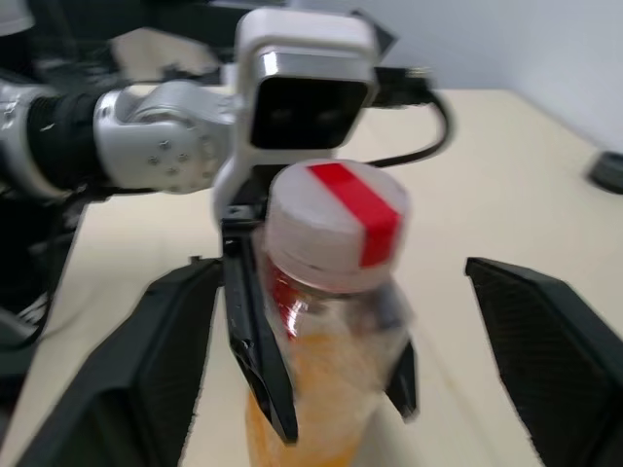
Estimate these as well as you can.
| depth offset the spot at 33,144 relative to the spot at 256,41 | 98 millimetres |
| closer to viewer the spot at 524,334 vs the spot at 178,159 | The spot at 524,334 |
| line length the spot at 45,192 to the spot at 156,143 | 90 millimetres |
